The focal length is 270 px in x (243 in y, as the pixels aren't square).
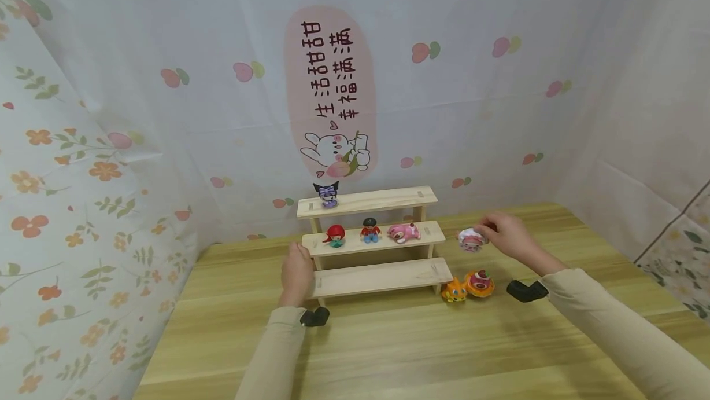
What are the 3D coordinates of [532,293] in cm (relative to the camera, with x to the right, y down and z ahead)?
(26.9, 15.8, 41.5)

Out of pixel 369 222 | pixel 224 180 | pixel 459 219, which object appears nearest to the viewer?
pixel 369 222

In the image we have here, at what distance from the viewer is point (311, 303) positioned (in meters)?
0.546

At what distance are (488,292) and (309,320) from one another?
34.6 cm

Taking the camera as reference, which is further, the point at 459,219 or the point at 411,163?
the point at 459,219

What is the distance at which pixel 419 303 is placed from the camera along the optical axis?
544 millimetres

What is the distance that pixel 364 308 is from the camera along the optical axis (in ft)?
1.777

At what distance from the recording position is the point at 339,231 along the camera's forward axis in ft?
1.769

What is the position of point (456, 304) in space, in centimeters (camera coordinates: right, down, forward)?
(20.0, 22.8, 53.6)

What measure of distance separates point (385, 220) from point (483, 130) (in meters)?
0.344

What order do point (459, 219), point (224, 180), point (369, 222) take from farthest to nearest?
point (459, 219), point (224, 180), point (369, 222)

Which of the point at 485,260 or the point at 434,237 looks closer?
the point at 434,237

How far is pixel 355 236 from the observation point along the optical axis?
587 mm

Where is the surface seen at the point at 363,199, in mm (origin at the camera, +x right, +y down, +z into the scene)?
(18, -2, 603)

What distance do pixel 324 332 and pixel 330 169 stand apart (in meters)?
0.371

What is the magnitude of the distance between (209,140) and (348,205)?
1.024ft

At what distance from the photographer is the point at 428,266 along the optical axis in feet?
1.876

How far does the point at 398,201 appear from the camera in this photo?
0.583 m

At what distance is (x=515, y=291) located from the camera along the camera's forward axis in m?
0.428

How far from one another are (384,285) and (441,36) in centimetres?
50.5

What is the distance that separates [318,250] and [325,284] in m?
0.079

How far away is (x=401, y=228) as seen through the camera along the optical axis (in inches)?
21.74
